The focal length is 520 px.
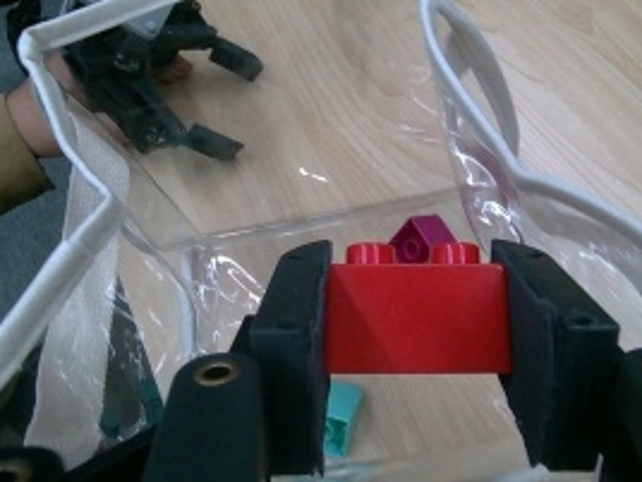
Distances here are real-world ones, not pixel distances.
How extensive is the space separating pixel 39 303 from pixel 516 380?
0.473 feet

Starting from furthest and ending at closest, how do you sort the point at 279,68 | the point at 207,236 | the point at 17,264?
the point at 17,264 → the point at 279,68 → the point at 207,236

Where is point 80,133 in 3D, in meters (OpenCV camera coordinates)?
(-0.107, -0.048, 0.243)

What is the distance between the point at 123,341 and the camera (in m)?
0.374

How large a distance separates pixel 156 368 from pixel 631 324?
31.1 cm

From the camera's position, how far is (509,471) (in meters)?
0.293

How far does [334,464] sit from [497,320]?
256 millimetres

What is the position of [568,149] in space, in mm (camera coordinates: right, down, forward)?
(181, -67, 366)

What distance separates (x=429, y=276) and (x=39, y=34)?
0.206 metres

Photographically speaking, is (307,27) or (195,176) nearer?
(195,176)

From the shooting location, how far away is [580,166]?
0.359 m

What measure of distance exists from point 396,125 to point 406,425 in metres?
0.221

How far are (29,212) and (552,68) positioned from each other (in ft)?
3.982

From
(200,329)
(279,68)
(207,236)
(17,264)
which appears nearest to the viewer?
(200,329)

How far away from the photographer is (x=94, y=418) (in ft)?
0.672

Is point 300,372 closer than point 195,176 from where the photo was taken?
Yes

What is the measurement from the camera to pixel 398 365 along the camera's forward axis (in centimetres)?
9.0

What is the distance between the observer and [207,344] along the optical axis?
0.361 meters

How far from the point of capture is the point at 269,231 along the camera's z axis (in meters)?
0.386

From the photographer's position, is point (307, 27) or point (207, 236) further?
point (307, 27)

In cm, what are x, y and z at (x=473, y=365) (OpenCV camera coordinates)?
(2.7, 2.2, 8.9)

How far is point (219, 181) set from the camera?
1.355ft

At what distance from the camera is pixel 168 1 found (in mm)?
242
